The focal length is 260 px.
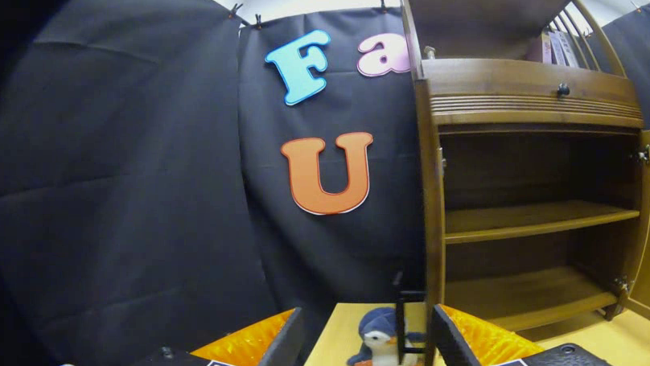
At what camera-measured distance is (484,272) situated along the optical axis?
643mm

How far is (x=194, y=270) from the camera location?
60.9 cm

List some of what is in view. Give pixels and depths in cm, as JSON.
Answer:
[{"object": "small stuffed penguin", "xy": [381, 347], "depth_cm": 38.0}]

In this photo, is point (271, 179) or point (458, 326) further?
point (271, 179)

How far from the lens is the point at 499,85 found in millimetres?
345

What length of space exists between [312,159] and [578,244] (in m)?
0.98

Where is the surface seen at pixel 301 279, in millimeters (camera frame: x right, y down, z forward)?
(-100, 404, 899)

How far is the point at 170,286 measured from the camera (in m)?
0.53

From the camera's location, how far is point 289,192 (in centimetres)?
87.8

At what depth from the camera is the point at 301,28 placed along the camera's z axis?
2.878ft

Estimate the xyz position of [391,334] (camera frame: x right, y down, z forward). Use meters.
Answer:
(0.105, 0.304, 0.371)

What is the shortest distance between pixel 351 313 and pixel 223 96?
2.993 feet

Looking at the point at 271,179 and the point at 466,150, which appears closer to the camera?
the point at 466,150

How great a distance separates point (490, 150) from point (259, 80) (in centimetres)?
84.8

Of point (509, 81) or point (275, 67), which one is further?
point (275, 67)

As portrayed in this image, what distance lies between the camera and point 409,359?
391mm

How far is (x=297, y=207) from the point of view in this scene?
874 mm

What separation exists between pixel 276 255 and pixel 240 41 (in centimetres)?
98.6
